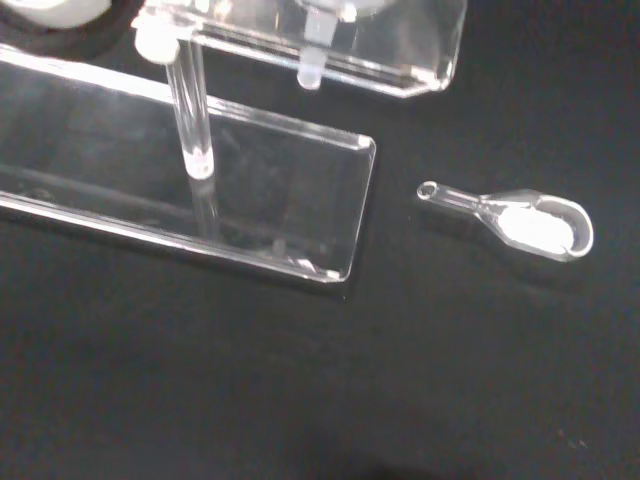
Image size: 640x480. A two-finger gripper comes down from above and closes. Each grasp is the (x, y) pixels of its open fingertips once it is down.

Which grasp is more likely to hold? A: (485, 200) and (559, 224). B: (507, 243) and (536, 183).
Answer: B

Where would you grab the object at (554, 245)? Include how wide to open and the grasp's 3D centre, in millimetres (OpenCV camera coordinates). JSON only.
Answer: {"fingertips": [[529, 262], [543, 176]], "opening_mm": 59, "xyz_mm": [130, -14, 373]}

